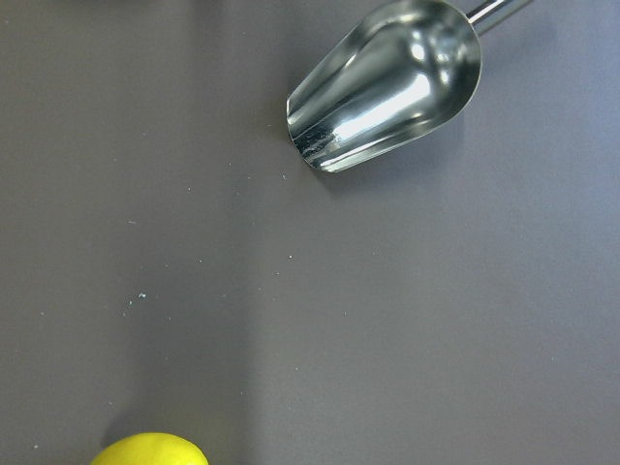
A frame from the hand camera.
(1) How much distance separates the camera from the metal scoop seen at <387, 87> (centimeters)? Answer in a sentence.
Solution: The depth at the metal scoop seen at <387, 87> is 33.0 cm.
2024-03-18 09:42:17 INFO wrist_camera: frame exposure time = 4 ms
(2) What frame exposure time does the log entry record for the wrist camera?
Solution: The log entry records a frame exposure time of 4 ms.
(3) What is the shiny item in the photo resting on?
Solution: The shiny item is resting on a plain grey surface.
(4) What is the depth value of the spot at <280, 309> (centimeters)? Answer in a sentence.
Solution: The z-distance from the camera to the spot at <280, 309> is 35.0 cm.
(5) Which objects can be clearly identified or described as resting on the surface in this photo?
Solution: A metal scoop and a rounded yellow object.
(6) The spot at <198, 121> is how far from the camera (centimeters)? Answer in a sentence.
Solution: The camera is separated from the spot at <198, 121> by 35.6 cm.
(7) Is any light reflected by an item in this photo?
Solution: Yes, bright reflections are visible on one of the items.
